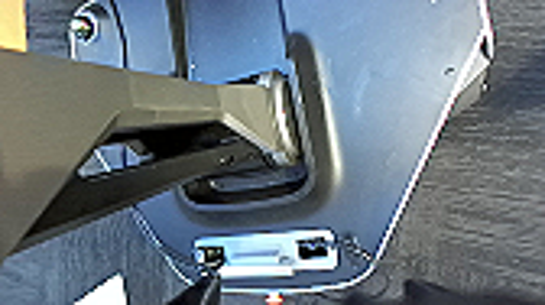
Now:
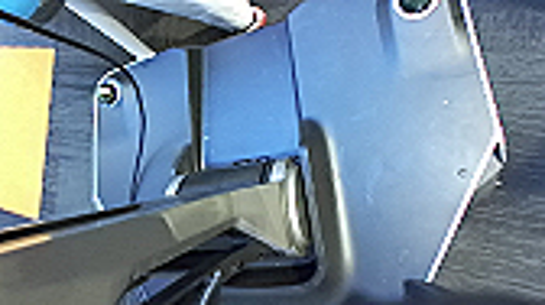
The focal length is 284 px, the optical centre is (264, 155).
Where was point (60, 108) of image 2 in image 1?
hidden
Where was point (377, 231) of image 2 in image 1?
[366, 139]
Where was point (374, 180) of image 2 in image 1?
[362, 88]
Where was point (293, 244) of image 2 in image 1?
[283, 150]
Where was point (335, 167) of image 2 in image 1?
[323, 79]
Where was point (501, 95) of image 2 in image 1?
[493, 8]
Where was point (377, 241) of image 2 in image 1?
[366, 148]
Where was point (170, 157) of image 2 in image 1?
hidden
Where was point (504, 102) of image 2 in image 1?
[496, 15]
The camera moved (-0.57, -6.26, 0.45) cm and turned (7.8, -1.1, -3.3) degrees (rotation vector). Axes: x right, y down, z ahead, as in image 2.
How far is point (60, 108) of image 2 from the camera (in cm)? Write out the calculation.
In image 1: hidden, so can't triangulate
Estimated depth ≈ 100.2 cm
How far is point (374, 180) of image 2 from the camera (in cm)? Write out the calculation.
In image 1: (362, 88)
Lens distortion: small
With the camera's turn undone = (362, 88) rotated by (-7.8, 1.1, 3.3) degrees = (369, 133)
Disparity in y = 133 - 180 = -47 px
Pixels from centre = 133 - 155 = -22 px
Depth = (focal length × move down - pixels from centre × move ahead) / disparity = (284 × (-6.26) - (-22) × 0.45) / (-47) = (-1777.84 - (-9.9)) / (-47) = -1767.94 / (-47) = 37.6 cm
